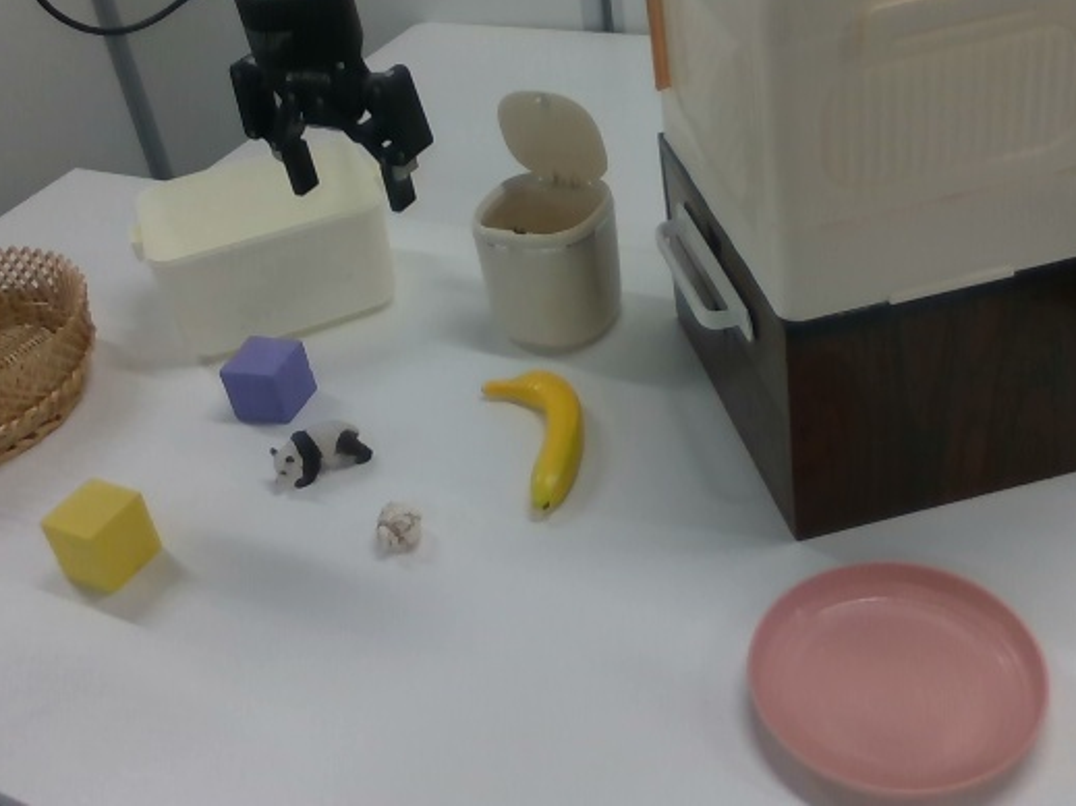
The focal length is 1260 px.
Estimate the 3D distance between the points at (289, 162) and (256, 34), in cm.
12.1
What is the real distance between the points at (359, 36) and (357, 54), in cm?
1.3
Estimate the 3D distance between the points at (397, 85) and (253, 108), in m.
0.130
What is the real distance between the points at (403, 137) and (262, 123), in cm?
13.4
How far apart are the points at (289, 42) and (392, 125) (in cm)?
8.4
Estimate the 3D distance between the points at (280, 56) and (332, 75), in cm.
3.8
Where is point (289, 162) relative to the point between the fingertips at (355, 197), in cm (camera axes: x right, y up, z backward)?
-4.8, 2.5, 0.2
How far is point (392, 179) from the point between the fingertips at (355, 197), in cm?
5.6
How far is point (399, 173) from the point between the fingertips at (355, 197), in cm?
6.3
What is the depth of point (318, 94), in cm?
84.1
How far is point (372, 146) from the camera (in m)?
0.853
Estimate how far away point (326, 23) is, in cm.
80.8
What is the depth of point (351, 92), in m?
0.835
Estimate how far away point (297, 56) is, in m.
0.811
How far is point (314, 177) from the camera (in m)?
0.934
